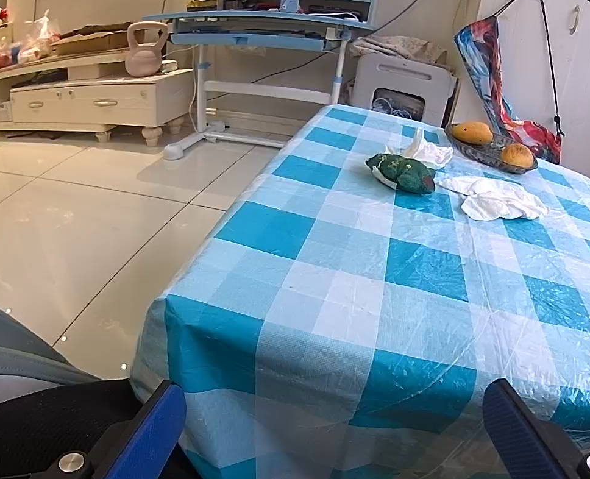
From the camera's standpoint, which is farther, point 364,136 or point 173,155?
point 173,155

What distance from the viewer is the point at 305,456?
21.1cm

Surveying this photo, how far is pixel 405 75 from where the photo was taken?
1.24 meters

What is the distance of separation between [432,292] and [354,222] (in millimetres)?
86

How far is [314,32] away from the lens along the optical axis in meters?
1.11

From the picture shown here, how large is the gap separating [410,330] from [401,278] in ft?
0.15

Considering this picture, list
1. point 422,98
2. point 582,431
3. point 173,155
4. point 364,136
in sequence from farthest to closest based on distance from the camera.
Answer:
point 173,155, point 422,98, point 364,136, point 582,431

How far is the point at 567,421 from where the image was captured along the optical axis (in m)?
0.15

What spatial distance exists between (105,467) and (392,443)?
174 millimetres

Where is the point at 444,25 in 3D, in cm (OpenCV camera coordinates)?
(57.9, -90.0, 128.0)

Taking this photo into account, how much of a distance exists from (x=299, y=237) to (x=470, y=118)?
126.2cm

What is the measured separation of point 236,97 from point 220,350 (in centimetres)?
167.0

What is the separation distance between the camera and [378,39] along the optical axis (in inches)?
50.40

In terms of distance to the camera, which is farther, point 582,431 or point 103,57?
point 103,57

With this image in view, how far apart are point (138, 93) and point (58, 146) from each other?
55.1cm

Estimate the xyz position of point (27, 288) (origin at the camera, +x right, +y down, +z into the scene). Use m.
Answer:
(-0.698, 0.103, 0.786)

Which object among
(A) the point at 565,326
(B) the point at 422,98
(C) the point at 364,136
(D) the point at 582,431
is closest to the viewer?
(D) the point at 582,431

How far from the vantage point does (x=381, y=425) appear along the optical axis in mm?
179

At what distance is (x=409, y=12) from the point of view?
50.91 inches

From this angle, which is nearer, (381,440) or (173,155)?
(381,440)

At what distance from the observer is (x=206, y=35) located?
1139 mm

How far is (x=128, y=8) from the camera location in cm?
155.6

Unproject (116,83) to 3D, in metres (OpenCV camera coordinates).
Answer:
(-0.776, -0.683, 1.389)
